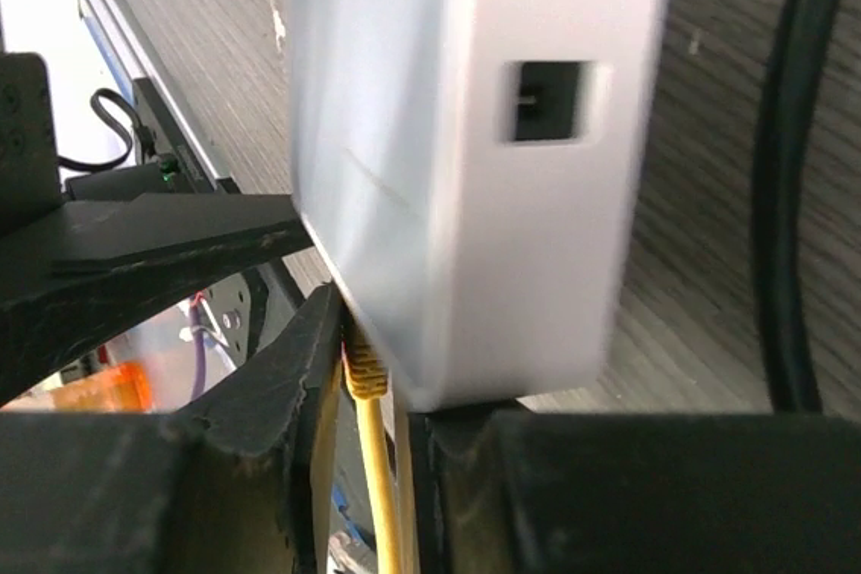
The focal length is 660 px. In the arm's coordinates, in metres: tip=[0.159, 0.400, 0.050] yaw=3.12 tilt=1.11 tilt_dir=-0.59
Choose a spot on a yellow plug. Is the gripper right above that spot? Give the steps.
Yellow plug: at (362, 374)
Where the gripper would land: (366, 305)
Offset right in the picture ≈ 0.021 m
Offset up in the picture ≈ -0.003 m
Picture right, in the arm's axes = (cos(yaw), sin(yaw)) = (cos(3.12), sin(3.12)) = (-1.000, 0.022)
Picture up, in the arm's axes = (-sin(yaw), cos(yaw)) = (-0.022, -1.000)
Move = offset right × picture right + offset up × picture up = 0.021 × (-1.000, 0.022) + (-0.003) × (-0.022, -1.000) = (-0.021, 0.003) m
Target = tip + move = (0.159, 0.400) + (-0.021, 0.003) = (0.138, 0.403) m
Distance to move = √((-0.021)² + 0.003²) = 0.021 m
Lined up (within 0.02 m)? 0.021 ≥ 0.02, so no
